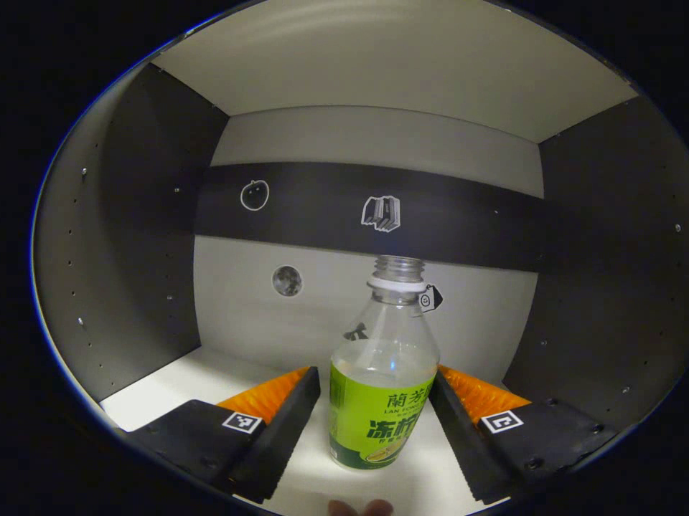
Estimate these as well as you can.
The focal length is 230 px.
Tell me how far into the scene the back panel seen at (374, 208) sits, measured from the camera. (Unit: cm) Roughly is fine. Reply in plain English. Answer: The z-distance from the camera to the back panel seen at (374, 208) is 23 cm.
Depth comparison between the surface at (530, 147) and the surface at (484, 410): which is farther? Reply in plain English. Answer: Measured from the camera, the farther of the surface at (530, 147) and the surface at (484, 410) is the surface at (530, 147).
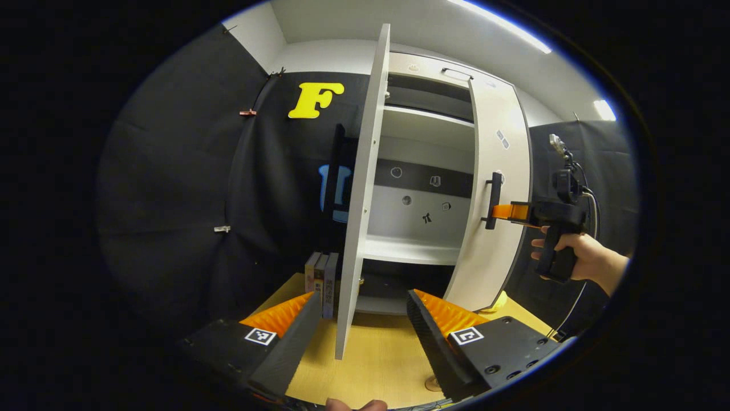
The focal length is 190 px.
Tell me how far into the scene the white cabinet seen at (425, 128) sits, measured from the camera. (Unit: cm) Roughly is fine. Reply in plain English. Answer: The z-distance from the camera to the white cabinet seen at (425, 128) is 53 cm.
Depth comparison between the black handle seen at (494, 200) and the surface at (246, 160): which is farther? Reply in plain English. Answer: Measured from the camera, the farther of the black handle seen at (494, 200) and the surface at (246, 160) is the surface at (246, 160).
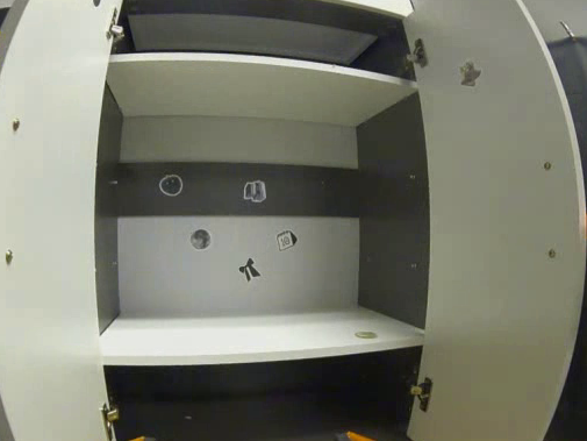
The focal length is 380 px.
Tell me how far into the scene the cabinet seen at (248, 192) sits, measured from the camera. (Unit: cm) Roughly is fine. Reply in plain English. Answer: The z-distance from the camera to the cabinet seen at (248, 192) is 71 cm.
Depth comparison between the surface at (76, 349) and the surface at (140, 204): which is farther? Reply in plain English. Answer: Measured from the camera, the farther of the surface at (76, 349) and the surface at (140, 204) is the surface at (140, 204).
